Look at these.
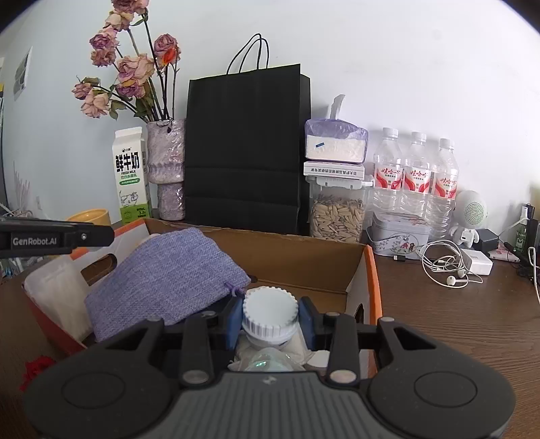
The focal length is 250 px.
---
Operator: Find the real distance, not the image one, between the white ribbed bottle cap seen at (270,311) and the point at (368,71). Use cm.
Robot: roughly 51.8 cm
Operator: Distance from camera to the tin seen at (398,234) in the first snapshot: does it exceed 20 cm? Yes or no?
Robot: Yes.
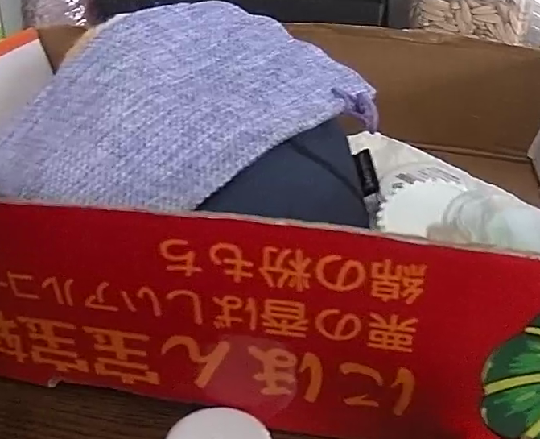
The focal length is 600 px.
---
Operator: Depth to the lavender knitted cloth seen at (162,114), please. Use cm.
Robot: Its depth is about 18.5 cm.
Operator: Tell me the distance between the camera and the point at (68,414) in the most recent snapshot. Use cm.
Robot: Roughly 16.7 cm from the viewpoint.
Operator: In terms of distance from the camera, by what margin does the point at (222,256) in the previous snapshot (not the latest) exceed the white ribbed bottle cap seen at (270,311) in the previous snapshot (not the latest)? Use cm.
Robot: 8.8 cm more distance.
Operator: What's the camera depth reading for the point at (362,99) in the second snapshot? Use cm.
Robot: That's 23.0 cm.
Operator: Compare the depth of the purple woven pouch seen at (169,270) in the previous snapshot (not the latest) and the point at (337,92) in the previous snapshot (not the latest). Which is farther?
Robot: That would be the point at (337,92) in the previous snapshot (not the latest).
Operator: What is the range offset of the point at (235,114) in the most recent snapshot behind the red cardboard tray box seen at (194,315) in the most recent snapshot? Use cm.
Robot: Estimated 4.5 cm.
